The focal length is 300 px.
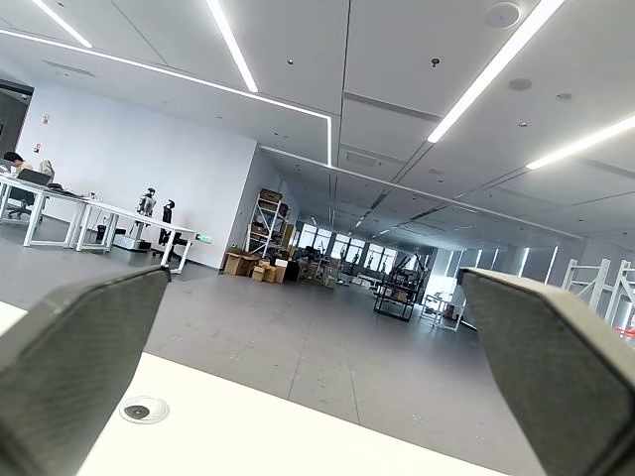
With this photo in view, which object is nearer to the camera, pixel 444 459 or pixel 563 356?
pixel 563 356

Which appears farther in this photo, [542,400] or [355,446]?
[355,446]

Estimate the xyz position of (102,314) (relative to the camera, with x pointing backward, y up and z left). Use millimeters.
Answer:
(-62, -12, 44)

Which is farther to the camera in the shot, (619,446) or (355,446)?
(355,446)

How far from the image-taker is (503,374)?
72 millimetres

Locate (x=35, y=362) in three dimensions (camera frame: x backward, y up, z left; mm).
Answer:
(-47, -17, 44)

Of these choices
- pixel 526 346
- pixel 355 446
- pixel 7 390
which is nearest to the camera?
pixel 7 390

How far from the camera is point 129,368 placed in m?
0.07

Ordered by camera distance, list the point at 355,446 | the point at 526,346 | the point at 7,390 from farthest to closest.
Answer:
the point at 355,446 → the point at 526,346 → the point at 7,390

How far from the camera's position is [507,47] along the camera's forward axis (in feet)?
6.30

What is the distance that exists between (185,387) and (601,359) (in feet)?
1.68

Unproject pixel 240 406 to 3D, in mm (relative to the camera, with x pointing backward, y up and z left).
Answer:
(-452, -227, 114)

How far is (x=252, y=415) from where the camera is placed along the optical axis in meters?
0.44

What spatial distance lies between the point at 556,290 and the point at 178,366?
55.7 cm

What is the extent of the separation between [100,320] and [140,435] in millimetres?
365

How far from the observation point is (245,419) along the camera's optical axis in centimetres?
42.4

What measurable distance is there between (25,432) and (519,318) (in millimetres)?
93

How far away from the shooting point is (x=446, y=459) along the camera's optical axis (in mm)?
465

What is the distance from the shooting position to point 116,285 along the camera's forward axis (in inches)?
2.62

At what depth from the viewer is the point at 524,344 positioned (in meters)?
0.07

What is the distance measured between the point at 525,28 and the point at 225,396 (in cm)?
245.4

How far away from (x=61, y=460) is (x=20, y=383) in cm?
1.9

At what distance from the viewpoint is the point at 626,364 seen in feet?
0.15
